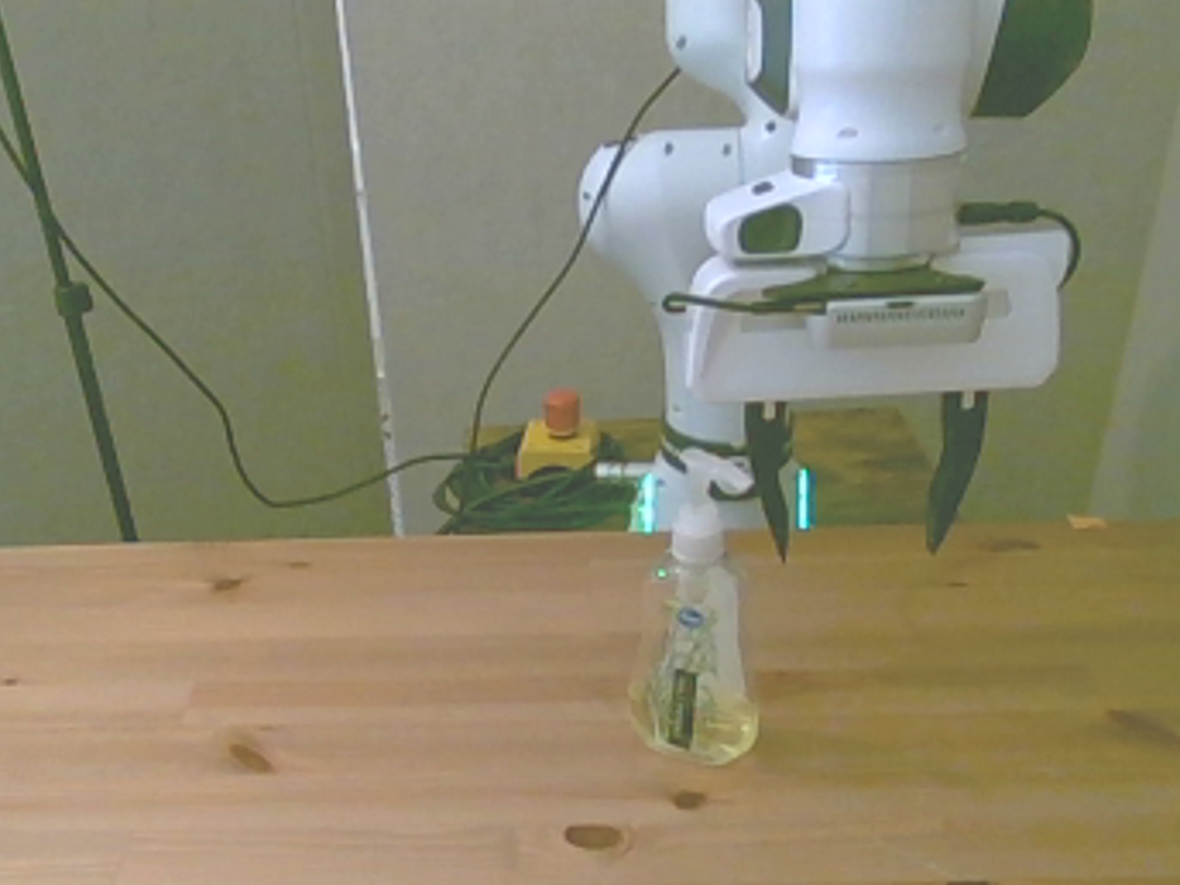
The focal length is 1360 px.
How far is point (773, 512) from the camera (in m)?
0.76
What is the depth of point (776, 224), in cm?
67.1
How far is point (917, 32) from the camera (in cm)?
62.1
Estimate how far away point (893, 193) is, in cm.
65.3
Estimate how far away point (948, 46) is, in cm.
62.8
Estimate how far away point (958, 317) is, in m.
0.70
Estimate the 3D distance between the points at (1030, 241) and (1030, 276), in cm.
1.8
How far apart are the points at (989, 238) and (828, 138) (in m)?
0.11
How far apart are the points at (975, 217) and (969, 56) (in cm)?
8.3
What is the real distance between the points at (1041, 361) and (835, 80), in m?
0.19
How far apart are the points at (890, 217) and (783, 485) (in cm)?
15.8
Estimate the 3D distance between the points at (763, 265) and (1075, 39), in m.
0.21
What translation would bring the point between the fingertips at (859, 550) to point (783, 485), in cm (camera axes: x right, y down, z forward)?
-4.9, -3.5, -2.9
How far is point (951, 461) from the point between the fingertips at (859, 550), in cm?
7.3
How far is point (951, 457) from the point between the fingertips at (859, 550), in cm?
7.4
